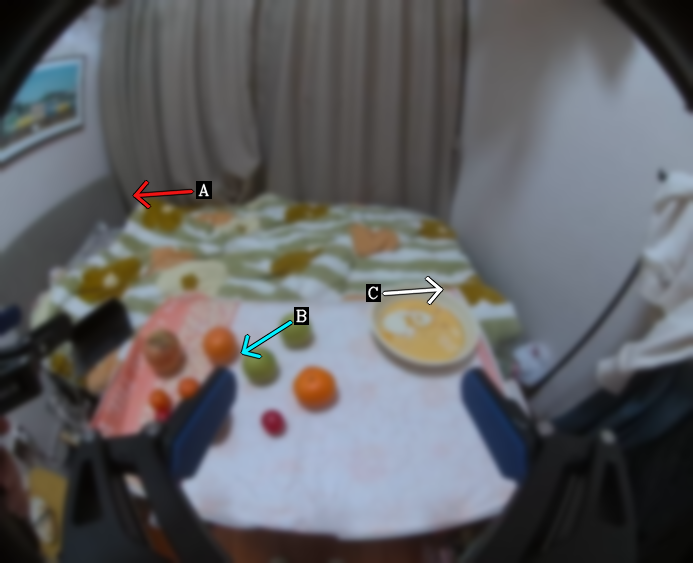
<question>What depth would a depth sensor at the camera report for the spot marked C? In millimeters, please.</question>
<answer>514 mm</answer>
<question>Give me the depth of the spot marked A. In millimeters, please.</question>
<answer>1221 mm</answer>
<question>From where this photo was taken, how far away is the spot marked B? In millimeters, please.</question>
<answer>418 mm</answer>
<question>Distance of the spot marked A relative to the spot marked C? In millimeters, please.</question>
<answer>1819 mm</answer>
